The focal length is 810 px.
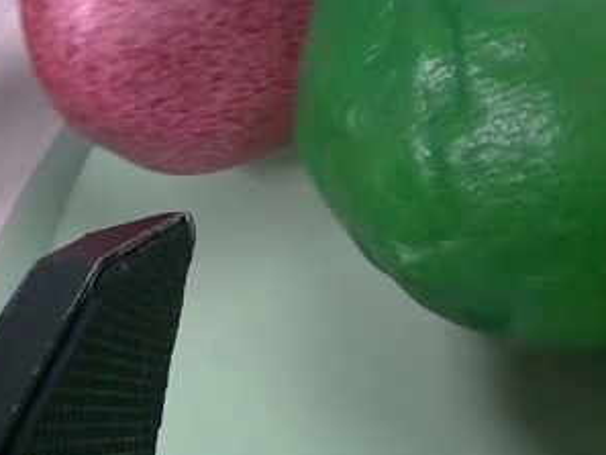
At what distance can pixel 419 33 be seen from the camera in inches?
3.24

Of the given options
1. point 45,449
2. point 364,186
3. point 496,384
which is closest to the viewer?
point 45,449

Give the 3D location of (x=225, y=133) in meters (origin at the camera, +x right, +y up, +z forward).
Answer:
(-0.013, 0.016, 0.140)

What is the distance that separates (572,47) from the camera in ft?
0.238

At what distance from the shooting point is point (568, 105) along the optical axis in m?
0.072

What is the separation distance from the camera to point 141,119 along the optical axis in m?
0.139

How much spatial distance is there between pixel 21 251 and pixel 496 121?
0.518 ft

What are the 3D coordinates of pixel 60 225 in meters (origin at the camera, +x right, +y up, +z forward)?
(-0.058, 0.001, 0.202)

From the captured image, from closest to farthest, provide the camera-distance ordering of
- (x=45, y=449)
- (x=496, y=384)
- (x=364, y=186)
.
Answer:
(x=45, y=449) < (x=364, y=186) < (x=496, y=384)

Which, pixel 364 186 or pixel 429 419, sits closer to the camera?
pixel 364 186

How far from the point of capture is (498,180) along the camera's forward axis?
76 mm

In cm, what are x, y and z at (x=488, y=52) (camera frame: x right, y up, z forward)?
(1.8, 1.7, 7.6)

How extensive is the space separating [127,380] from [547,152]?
0.149 feet

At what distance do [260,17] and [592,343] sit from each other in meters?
0.076

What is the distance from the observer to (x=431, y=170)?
0.080m

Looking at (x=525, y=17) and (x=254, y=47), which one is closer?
(x=525, y=17)

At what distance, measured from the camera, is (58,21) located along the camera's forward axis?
0.136 meters

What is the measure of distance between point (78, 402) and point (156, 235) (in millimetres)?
25

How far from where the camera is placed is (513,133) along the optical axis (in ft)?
0.245

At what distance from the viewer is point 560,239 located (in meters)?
0.075

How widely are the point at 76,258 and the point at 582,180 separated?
4.9 cm

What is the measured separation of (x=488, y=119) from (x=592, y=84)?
10mm

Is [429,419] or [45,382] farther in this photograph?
[429,419]
